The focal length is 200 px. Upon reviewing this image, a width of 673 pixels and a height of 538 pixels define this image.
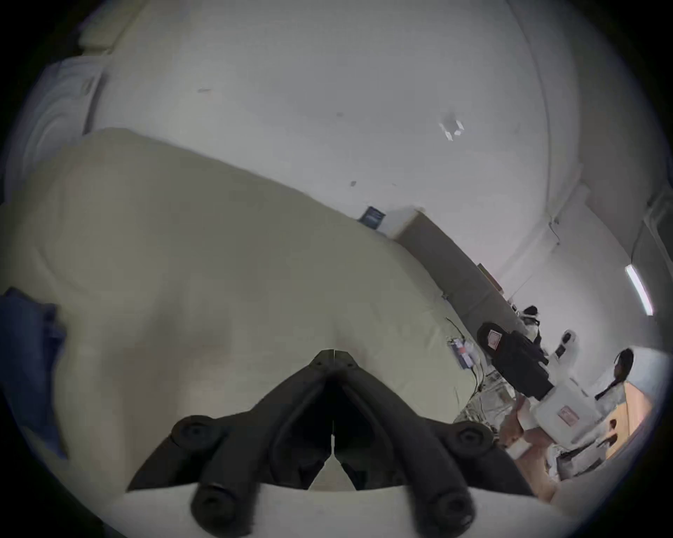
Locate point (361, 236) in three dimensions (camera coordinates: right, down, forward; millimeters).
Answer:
(136, -184, 1094)

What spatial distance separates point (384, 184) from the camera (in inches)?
47.51

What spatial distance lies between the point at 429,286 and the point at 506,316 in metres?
0.49

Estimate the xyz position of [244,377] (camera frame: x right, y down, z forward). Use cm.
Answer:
(-13.0, 15.0, 23.3)

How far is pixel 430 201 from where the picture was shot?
4.724 feet

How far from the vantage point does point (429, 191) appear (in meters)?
1.37

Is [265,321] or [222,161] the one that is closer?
[265,321]

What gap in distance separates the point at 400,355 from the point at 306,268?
34.7cm

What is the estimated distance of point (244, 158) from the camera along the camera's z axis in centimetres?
80.0

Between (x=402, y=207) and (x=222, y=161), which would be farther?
(x=402, y=207)

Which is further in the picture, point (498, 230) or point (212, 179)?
point (498, 230)

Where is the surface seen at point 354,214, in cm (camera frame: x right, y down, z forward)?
(11.4, -37.5, 130.0)

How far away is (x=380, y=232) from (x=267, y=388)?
1.41 m

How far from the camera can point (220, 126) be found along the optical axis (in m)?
0.64

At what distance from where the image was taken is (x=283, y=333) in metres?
0.33

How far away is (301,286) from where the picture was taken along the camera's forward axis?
46.7cm

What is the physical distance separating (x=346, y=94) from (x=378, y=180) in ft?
1.88

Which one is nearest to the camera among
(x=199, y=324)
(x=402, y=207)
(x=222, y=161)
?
(x=199, y=324)

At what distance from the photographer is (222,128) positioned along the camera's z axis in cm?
65.3

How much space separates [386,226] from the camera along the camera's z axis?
1472 millimetres

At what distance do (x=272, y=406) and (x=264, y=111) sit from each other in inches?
41.06

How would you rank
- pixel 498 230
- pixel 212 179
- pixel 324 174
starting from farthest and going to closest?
pixel 498 230, pixel 324 174, pixel 212 179

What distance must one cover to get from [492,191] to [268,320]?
2.41 metres
